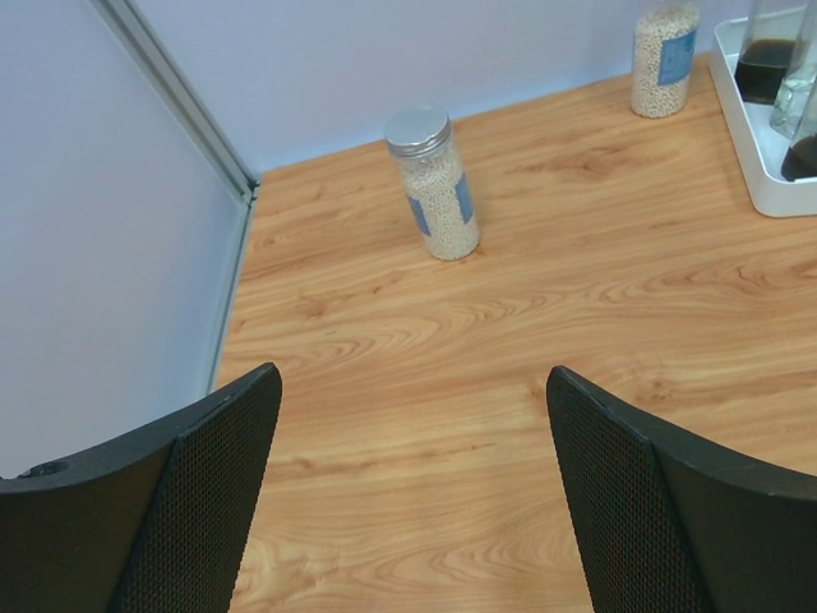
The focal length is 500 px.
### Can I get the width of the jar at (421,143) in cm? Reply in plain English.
The width of the jar at (421,143) is 5.6 centimetres.

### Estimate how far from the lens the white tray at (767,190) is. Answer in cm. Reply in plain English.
The distance from the camera to the white tray at (767,190) is 43.0 centimetres.

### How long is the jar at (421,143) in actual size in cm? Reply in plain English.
From one end to the other, the jar at (421,143) is roughly 15.5 centimetres.

